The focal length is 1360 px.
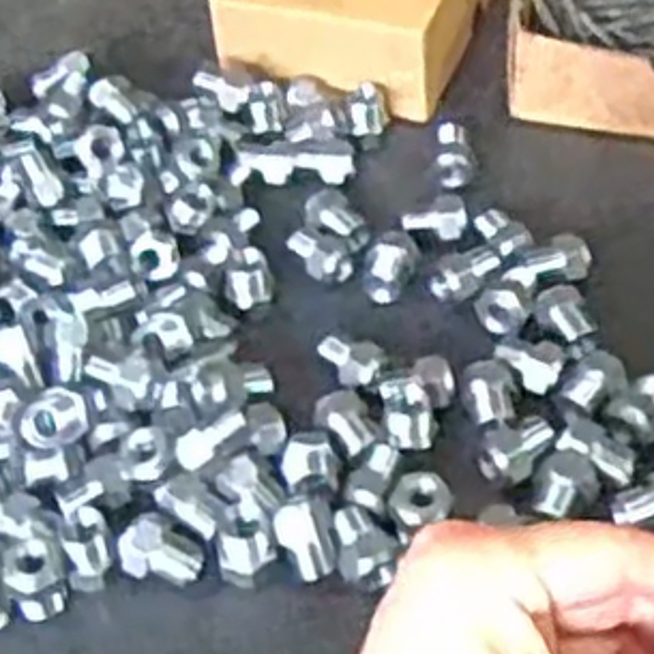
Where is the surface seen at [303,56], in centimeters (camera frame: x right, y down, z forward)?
(-1.2, -13.9, 69.3)

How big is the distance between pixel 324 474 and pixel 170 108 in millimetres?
240

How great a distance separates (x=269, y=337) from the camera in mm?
607

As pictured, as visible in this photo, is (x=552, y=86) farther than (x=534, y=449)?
Yes

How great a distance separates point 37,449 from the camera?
529mm

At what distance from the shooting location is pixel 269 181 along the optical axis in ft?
2.18

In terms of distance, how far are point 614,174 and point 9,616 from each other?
0.36m

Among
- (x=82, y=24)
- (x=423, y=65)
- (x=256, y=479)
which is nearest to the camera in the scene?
(x=256, y=479)

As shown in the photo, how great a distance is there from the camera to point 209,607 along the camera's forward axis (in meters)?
0.52

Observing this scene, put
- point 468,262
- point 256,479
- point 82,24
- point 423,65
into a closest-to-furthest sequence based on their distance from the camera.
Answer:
point 256,479
point 468,262
point 423,65
point 82,24

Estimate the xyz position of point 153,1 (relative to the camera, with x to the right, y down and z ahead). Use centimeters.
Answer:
(-10.2, -19.2, 78.8)

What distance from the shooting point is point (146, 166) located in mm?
655

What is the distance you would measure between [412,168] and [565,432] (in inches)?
8.01

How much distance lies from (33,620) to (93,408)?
3.46 inches

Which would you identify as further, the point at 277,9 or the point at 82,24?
the point at 82,24

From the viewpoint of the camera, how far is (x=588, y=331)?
1.935 feet

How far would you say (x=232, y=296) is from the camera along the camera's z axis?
1.993 ft

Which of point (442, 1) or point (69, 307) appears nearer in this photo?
point (69, 307)

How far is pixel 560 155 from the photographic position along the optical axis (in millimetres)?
694

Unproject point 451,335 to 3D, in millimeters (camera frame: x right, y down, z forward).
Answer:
(56, 4, 622)

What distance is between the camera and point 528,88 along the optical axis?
0.68m

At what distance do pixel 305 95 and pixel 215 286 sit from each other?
0.451 ft

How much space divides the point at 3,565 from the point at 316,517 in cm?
11.7
